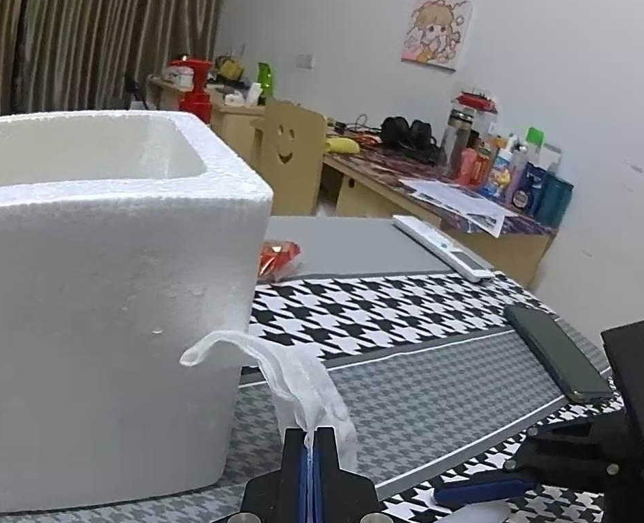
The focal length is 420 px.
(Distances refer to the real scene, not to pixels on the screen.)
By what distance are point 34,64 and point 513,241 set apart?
11.723ft

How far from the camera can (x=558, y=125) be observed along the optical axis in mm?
1110

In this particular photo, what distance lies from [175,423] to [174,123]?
16.8 centimetres

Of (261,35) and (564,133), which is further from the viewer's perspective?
(261,35)

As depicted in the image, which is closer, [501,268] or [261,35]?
[501,268]

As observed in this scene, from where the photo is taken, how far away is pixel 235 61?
9.166ft

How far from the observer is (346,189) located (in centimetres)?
108.5

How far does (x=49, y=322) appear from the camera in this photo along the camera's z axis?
114 mm

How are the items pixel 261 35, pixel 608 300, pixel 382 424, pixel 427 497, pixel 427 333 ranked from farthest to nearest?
pixel 261 35
pixel 608 300
pixel 427 333
pixel 382 424
pixel 427 497

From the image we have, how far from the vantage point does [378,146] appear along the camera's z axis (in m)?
1.414

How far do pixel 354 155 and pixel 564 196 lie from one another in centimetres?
62.7

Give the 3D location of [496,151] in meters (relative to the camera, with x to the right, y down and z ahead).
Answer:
(0.539, -0.358, 1.214)

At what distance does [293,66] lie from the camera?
2.304 m

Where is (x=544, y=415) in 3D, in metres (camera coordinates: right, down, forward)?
(0.202, 0.130, 0.323)

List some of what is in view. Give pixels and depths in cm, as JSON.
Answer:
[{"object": "dark phone", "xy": [554, 350], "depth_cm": 40.8}, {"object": "white foam box", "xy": [44, 293], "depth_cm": 10.9}]

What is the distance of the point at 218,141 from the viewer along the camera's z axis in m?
0.195

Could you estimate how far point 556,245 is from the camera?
3.772 ft

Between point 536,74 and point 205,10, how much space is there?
3069 millimetres
